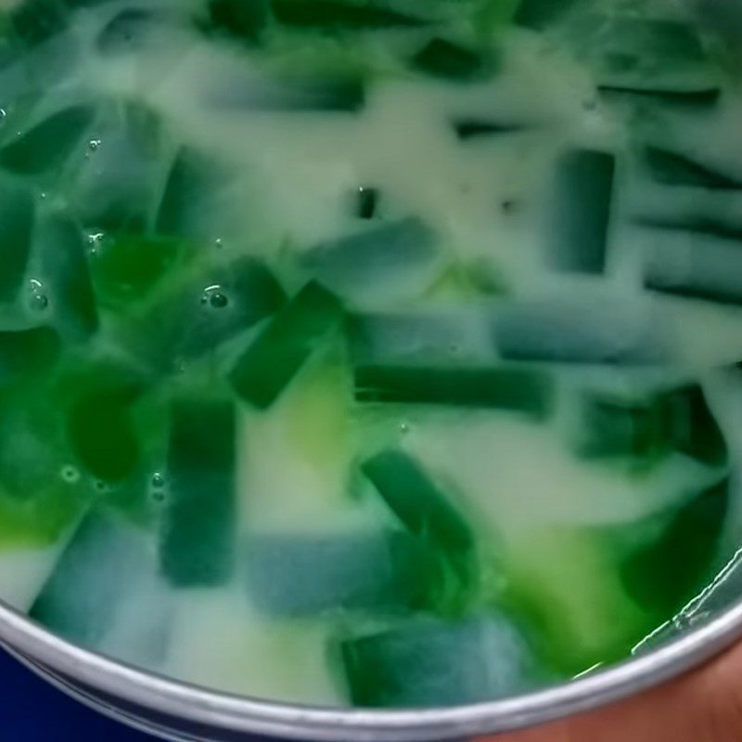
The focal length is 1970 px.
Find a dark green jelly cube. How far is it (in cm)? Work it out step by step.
Location: (200, 495)
Edges: (195, 586), (204, 400)
Size in pixels = sqrt((204 - 195)^2 + (586 - 400)^2) = 186 px
Physical size ≈ 2.3 cm
Depth = focal length * physical size / size in pixels = 1970 * 2.3 / 186 = 24.4 cm
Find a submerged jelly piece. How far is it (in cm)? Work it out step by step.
Location: (438, 664)
Edges: (343, 670), (530, 657)
Size in pixels = sqrt((530 - 343)^2 + (670 - 657)^2) = 187 px
Physical size ≈ 2.3 cm
Depth = focal length * physical size / size in pixels = 1970 * 2.3 / 187 = 24.2 cm
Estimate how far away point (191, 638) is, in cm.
23.8
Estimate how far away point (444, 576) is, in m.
0.244
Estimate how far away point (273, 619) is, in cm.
24.0
